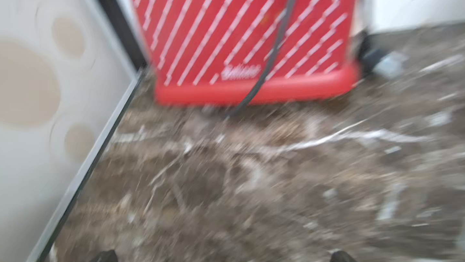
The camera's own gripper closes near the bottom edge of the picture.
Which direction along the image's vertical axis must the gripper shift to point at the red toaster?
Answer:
up
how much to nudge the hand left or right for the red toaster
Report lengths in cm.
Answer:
right: 2.2
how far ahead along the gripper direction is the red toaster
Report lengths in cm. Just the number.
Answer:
19.7
